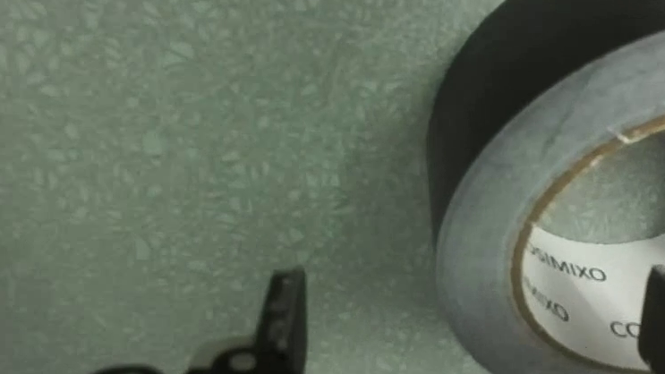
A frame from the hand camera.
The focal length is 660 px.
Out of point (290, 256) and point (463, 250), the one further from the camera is point (290, 256).
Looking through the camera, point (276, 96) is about 18.1 cm away.
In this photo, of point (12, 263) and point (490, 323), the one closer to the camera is point (490, 323).
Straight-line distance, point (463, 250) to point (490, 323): 2.7 cm.
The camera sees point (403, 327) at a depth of 23.3 cm.
